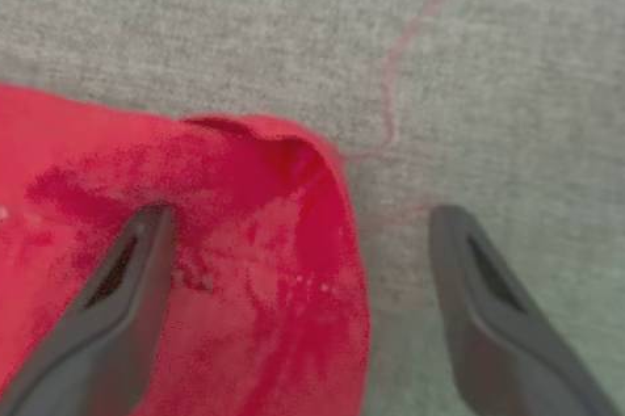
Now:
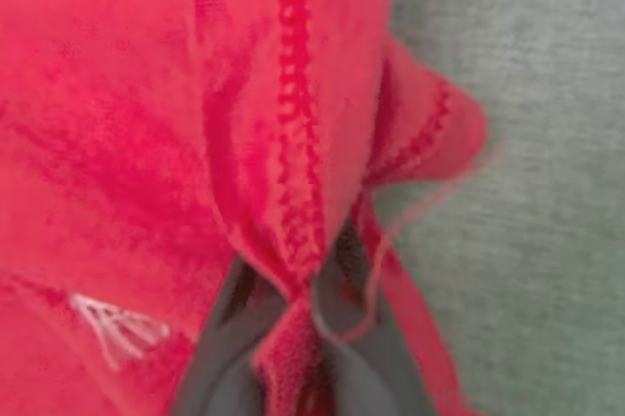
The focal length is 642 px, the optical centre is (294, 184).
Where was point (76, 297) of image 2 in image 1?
moved
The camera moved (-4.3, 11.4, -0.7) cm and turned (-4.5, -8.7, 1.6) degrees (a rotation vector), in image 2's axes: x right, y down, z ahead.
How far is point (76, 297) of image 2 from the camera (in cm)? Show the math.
In image 1: it moved, so can't triangulate
Depth by eye ≈ 13.4 cm
